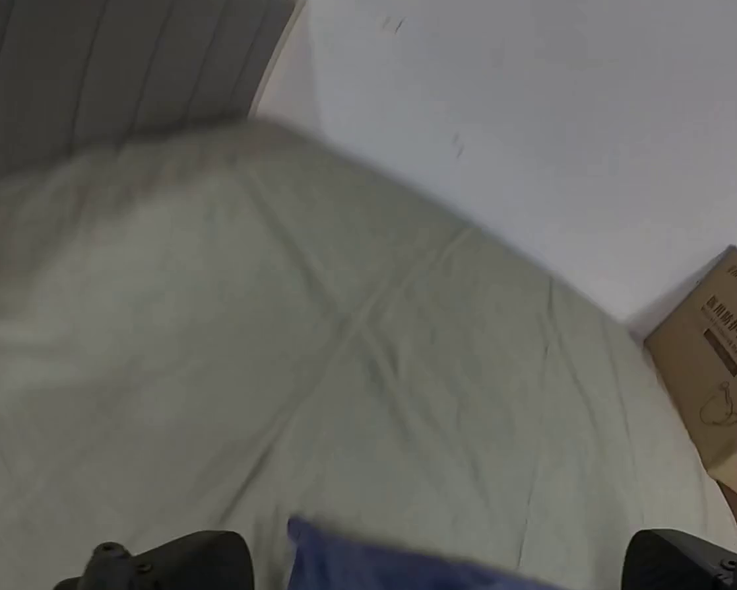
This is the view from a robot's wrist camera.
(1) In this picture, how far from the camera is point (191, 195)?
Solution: The depth is 52.4 centimetres.
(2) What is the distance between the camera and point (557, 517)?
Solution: The depth is 32.3 centimetres.
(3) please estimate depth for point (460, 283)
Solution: Roughly 66.5 centimetres from the viewpoint.
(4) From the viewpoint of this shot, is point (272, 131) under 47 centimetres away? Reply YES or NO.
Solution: NO
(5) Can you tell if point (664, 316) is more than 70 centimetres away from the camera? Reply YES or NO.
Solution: YES
